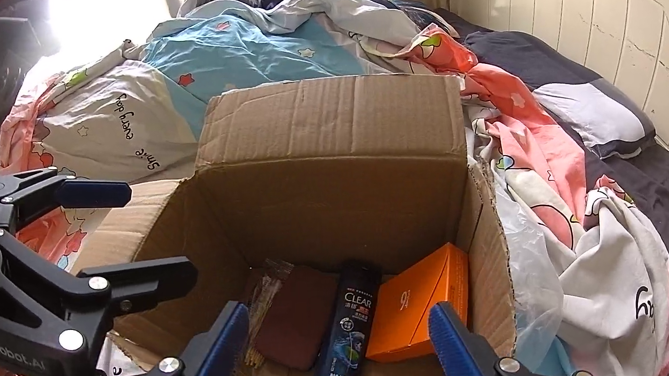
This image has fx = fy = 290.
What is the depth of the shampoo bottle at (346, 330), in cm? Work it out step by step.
Actual span ≈ 3.6 cm
Endpoints: (330, 326), (368, 336)
Span in the image = √((368 − 330)² + (336 − 326)²) = 39 px
Depth = focal length × actual span / span in the image = 290 × 3.6 / 39 = 26.8 cm
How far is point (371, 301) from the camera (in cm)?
27.1
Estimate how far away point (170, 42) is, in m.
0.433
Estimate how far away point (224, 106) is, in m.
0.245
